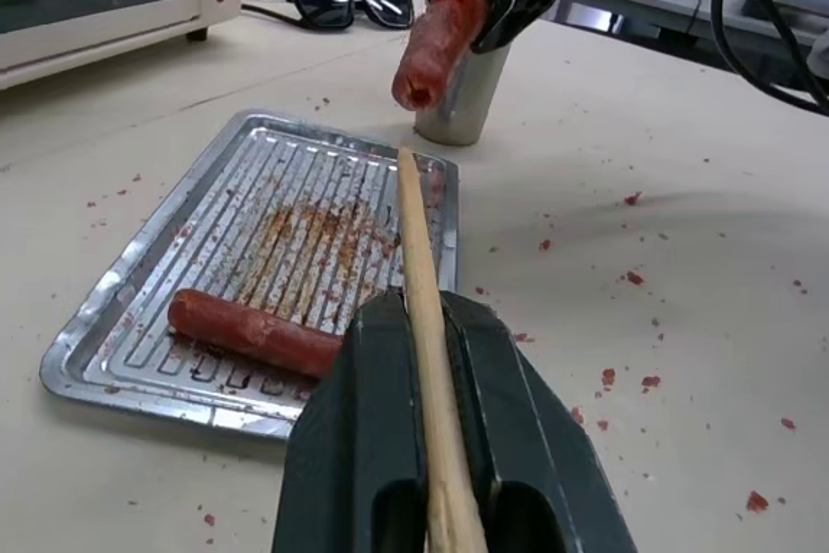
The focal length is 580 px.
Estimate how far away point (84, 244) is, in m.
0.260
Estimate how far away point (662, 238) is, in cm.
35.4
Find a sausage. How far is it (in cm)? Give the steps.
Location: (224, 324)
Endpoints: (245, 355), (260, 311)
Span in pixels = sqrt((260 - 245)^2 + (355 - 311)^2) = 46 px
Real span: about 1.7 cm
Depth = focal length * real span / span in pixels = 580 * 1.7 / 46 = 21.4 cm
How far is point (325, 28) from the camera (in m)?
0.594
